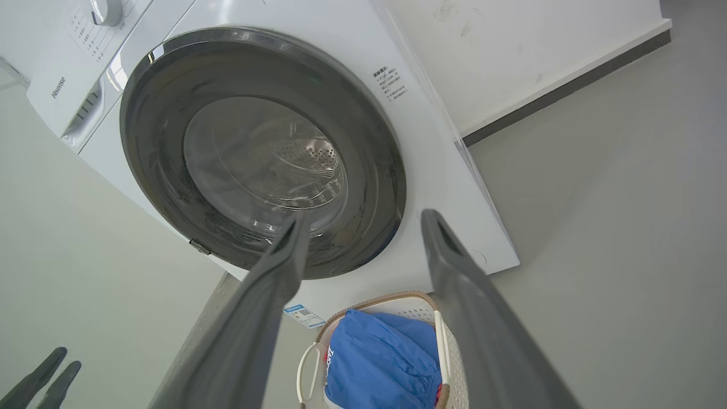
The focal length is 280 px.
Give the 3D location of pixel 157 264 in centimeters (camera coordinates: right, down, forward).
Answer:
(-86.8, 28.0, 117.9)

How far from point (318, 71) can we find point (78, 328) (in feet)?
3.997

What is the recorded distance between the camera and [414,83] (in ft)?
1.265

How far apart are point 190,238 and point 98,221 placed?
2.701 feet

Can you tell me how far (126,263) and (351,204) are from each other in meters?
1.110

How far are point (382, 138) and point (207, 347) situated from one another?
0.358 m

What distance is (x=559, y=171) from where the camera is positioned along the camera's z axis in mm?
736

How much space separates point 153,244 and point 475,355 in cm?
146.1

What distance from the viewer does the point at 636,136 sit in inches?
26.06

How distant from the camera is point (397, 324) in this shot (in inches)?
22.47

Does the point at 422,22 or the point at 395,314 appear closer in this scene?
the point at 395,314

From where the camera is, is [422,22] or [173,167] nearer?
[173,167]

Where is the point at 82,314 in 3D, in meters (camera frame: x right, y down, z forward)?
(-0.958, 0.398, 0.922)

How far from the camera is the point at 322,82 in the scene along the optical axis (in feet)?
1.166

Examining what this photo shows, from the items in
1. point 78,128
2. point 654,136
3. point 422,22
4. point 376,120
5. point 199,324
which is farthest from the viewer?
point 199,324

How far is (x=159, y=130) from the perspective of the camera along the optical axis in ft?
1.476

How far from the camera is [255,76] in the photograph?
0.373 meters

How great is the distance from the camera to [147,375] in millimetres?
1019

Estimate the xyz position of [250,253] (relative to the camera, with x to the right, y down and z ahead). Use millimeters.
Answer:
(-238, 116, 603)

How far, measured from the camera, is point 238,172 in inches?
22.07

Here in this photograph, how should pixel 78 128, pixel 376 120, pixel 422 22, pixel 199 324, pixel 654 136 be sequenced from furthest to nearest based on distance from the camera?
1. pixel 199 324
2. pixel 422 22
3. pixel 654 136
4. pixel 78 128
5. pixel 376 120

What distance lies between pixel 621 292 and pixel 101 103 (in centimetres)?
94.5

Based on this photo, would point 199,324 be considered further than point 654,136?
Yes
